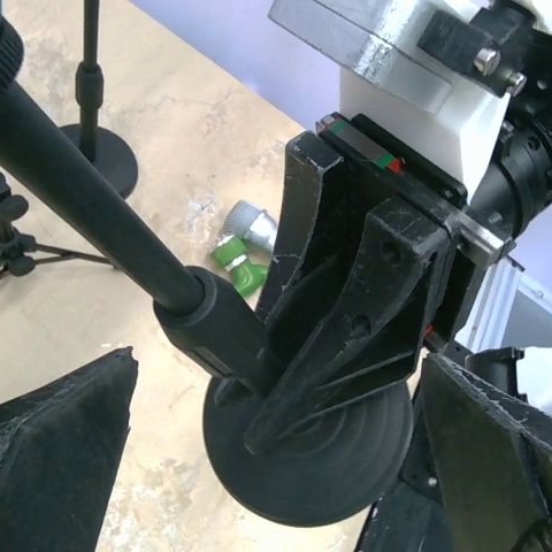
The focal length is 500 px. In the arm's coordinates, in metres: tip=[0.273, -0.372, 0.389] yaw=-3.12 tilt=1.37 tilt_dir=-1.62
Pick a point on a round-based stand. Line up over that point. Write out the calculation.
Round-based stand: at (327, 472)
Where the gripper would land: (150, 493)
Offset right in the image ≈ 0.056 m
Offset up in the image ≈ -0.015 m, ignoring height (the point only appears above the landing spot because of the viewpoint)
Image right, in the arm's axes = (cos(yaw), sin(yaw)) = (cos(-3.12), sin(-3.12)) = (-1.000, -0.022)
Image up, in the arm's axes = (-sin(yaw), cos(yaw)) = (0.022, -1.000)
Move = offset right × image right + offset up × image up = 0.056 × (-1.000, -0.022) + (-0.015) × (0.022, -1.000) = (-0.056, 0.014) m
New position = tip + move = (0.273, -0.372) + (-0.056, 0.014) = (0.217, -0.358) m
Length of the move = √((-0.056)² + 0.014²) = 0.058 m
Lined up before the move (within 0.02 m)? 0.058 ≥ 0.02, so no
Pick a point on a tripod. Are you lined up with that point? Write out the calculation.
Tripod: at (12, 261)
Where the gripper would land: (150, 493)
Offset right in the image ≈ -0.153 m
Offset up in the image ≈ 0.176 m
Image right, in the arm's axes = (cos(yaw), sin(yaw)) = (cos(-3.12), sin(-3.12)) = (-1.000, -0.022)
Image up, in the arm's axes = (-sin(yaw), cos(yaw)) = (0.022, -1.000)
Move = offset right × image right + offset up × image up = -0.153 × (-1.000, -0.022) + 0.176 × (0.022, -1.000) = (0.157, -0.173) m
New position = tip + move = (0.273, -0.372) + (0.157, -0.173) = (0.430, -0.545) m
Length of the move = √(0.157² + (-0.173)²) = 0.234 m
Lined up (within 0.02 m)? 0.234 ≥ 0.02, so no
